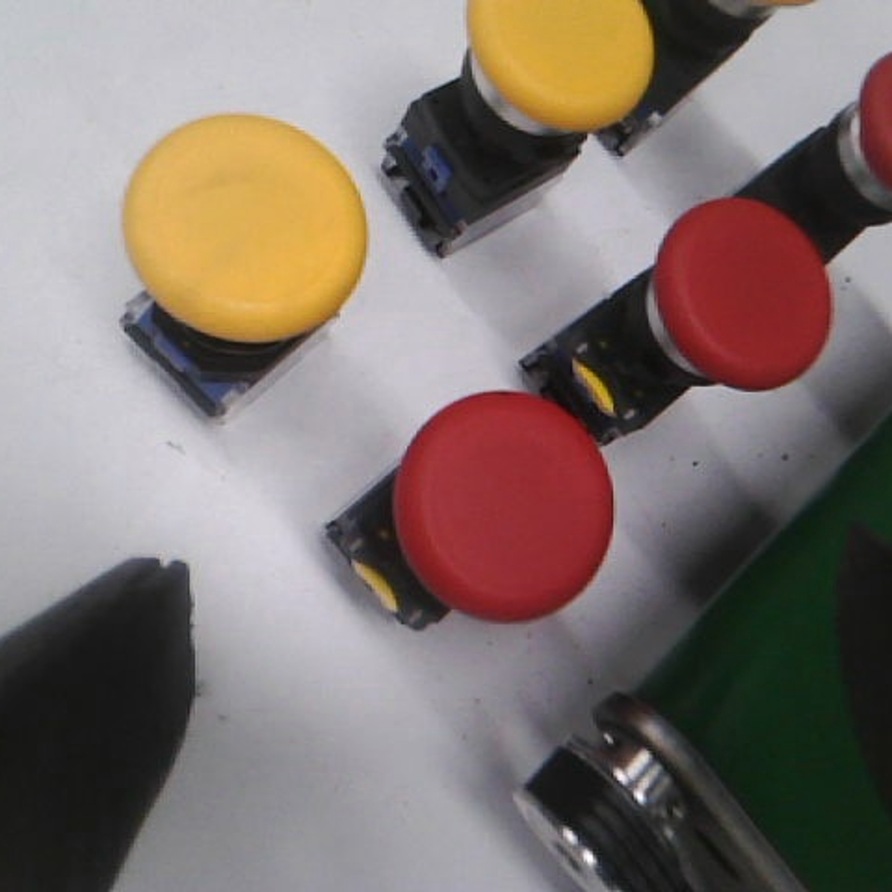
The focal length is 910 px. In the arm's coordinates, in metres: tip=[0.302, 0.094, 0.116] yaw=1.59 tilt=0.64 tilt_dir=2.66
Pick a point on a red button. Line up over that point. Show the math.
Red button: at (502, 491)
Going straight down, the gripper lands at: (344, 629)
Error right in the picture ~ 0.010 m
Error up in the picture ~ 0.026 m
Picture right, in the arm's axes = (cos(yaw), sin(yaw)) = (cos(1.59), sin(1.59)) = (-0.019, 1.000)
Picture up, in the arm's axes = (-sin(yaw), cos(yaw)) = (-1.000, -0.019)
Move = error right * picture right + error up * picture up = 0.010 * (-0.019, 1.000) + 0.026 * (-1.000, -0.019) = (-0.026, 0.010) m
New position = tip + move = (0.302, 0.094) + (-0.026, 0.010) = (0.276, 0.104) m
Distance to move = sqrt((-0.026)**2 + 0.010**2) = 0.028 m
Lined up to begin with (within 0.02 m)? 0.028 >= 0.02, so no
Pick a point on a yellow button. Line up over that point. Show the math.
Yellow button: at (246, 231)
Going straight down, the gripper lands at: (344, 629)
Error right in the picture ~ -0.035 m
Error up in the picture ~ 0.065 m
Picture right, in the arm's axes = (cos(yaw), sin(yaw)) = (cos(1.59), sin(1.59)) = (-0.019, 1.000)
Picture up, in the arm's axes = (-sin(yaw), cos(yaw)) = (-1.000, -0.019)
Move = error right * picture right + error up * picture up = -0.035 * (-0.019, 1.000) + 0.065 * (-1.000, -0.019) = (-0.064, -0.036) m
New position = tip + move = (0.302, 0.094) + (-0.064, -0.036) = (0.238, 0.058) m
Distance to move = sqrt((-0.064)**2 + (-0.036)**2) = 0.073 m
Lined up to begin with (within 0.02 m)? 0.073 >= 0.02, so no
